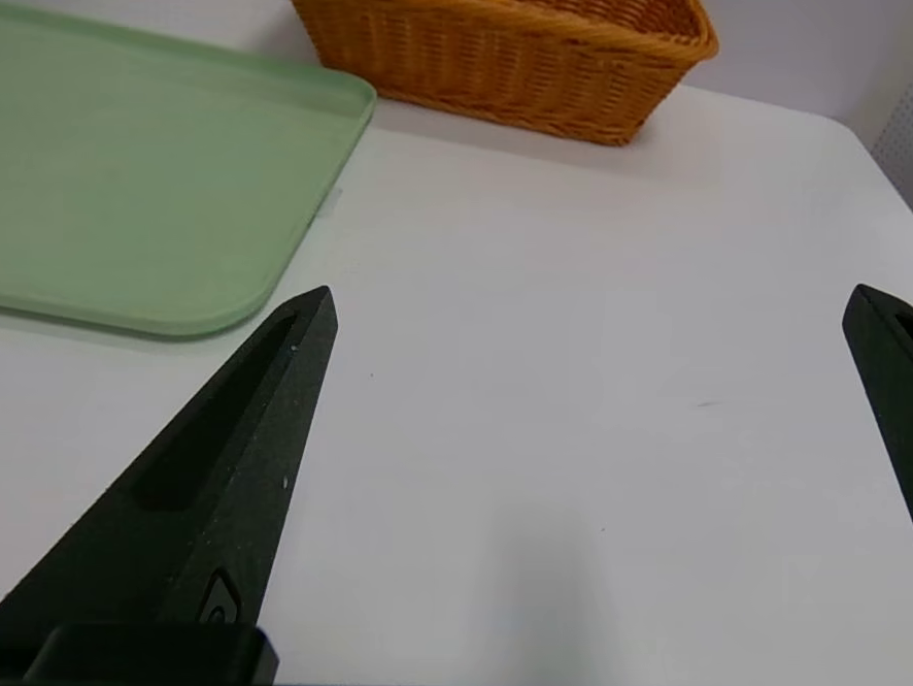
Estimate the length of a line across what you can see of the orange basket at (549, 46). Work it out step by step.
Real size ≈ 25.8 cm
Opposite edges: (317, 52), (715, 52)
Size in pixels = 715 - 317 = 398 px
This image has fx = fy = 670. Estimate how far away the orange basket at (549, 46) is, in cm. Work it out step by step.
Depth = focal length × real size / size in pixels = 670 × 25.8 / 398 = 43.4 cm
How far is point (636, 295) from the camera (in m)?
0.35
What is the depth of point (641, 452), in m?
0.27
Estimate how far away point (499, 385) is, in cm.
27.8
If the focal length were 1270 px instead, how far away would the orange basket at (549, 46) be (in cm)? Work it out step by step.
Depth = focal length × real size / size in pixels = 1270 × 25.8 / 398 = 82.3 cm
